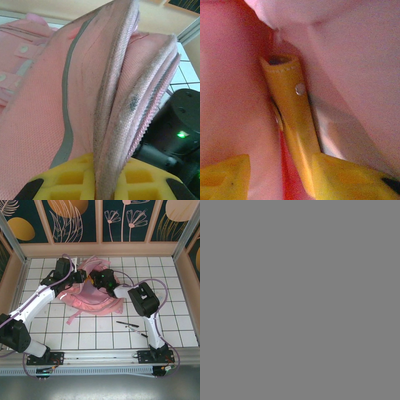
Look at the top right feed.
Give the horizontal offset in the image from the fingertips to the orange-yellow stitched sleeve at [290, 109]. Answer: 0.005 m right
Along the line the hand is pointing, how far ahead of the fingertips does the orange-yellow stitched sleeve at [290, 109] lie? Answer: 0.008 m
